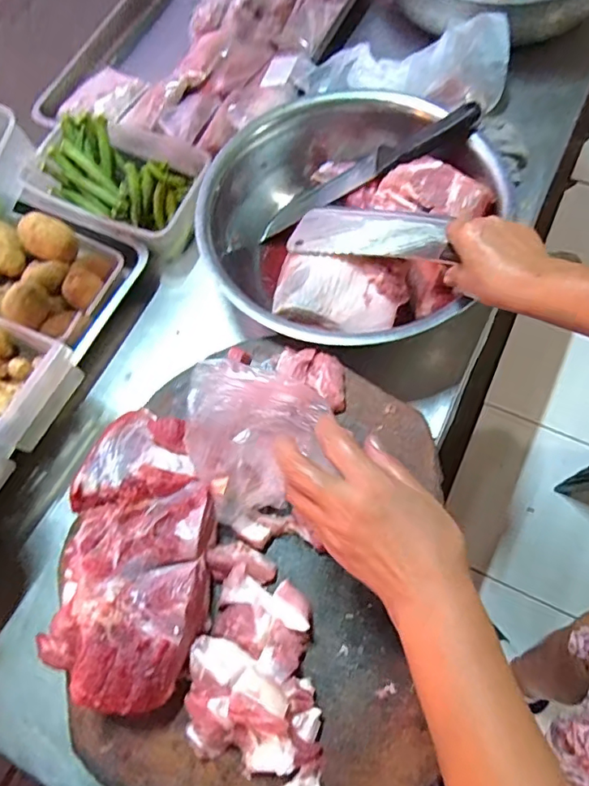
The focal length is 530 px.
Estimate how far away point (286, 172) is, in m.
0.63
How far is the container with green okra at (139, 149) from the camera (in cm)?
77.7
